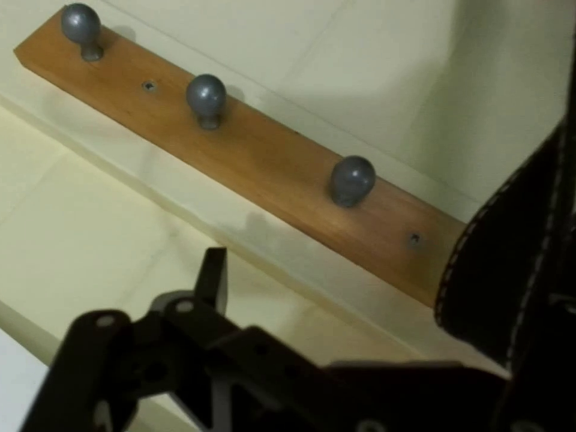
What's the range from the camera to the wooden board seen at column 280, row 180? About 0.226m.
